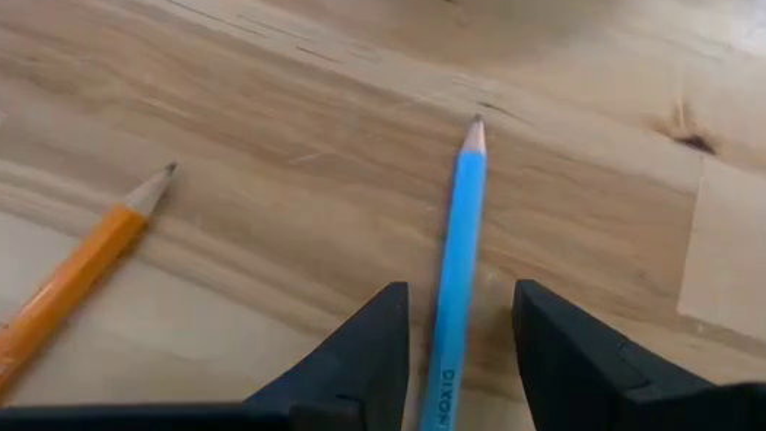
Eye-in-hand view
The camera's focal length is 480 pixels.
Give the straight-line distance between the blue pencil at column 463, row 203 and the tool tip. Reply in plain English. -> Measured from the fingertips, the blue pencil at column 463, row 203 is 2.3 cm away.
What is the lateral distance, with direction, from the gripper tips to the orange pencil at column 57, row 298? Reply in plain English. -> To line the gripper up with the orange pencil at column 57, row 298, it needs to move 8.8 cm left.
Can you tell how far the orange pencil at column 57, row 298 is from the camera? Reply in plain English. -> Relative to the camera, the orange pencil at column 57, row 298 sits at a depth of 10.2 cm.
